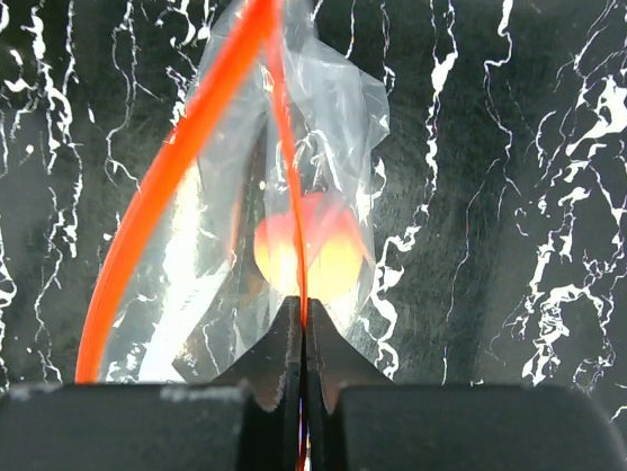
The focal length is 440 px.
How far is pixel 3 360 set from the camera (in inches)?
15.13

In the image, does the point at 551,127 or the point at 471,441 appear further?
the point at 551,127

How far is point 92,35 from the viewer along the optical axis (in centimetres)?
32.7

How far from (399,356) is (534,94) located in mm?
225

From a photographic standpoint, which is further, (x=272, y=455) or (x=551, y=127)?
(x=551, y=127)

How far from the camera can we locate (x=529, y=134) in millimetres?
325

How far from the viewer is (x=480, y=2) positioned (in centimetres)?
31.0

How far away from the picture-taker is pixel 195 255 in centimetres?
40.2

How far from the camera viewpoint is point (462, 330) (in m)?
0.36

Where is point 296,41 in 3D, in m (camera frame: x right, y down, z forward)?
(-0.014, -0.159, 0.365)

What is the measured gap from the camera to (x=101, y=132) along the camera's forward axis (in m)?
0.34

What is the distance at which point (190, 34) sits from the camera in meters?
0.32

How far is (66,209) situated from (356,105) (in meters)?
0.25

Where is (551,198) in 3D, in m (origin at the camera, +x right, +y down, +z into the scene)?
(0.179, -0.027, 0.333)

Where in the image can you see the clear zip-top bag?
(332, 110)

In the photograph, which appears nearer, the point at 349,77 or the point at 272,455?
the point at 272,455

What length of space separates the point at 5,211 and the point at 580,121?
45.3cm

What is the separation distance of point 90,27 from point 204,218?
169 millimetres
